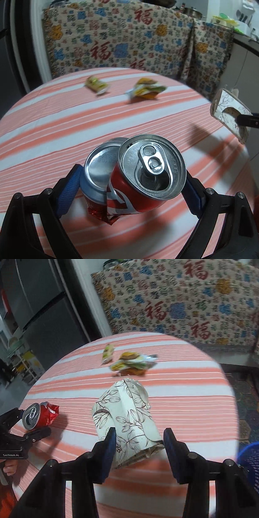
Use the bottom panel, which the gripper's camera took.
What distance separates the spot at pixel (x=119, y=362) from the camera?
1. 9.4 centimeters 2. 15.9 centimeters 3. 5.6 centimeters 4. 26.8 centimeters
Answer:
4
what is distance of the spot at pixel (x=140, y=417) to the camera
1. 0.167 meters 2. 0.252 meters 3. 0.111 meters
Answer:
3
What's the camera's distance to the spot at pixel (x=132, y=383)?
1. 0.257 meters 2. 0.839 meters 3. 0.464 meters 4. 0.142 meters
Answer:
4
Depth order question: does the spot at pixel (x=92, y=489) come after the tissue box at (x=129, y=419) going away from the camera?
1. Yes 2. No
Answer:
2
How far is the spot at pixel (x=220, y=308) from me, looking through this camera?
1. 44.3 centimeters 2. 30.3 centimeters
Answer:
1
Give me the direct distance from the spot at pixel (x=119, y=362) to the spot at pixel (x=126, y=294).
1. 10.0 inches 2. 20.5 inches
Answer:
2
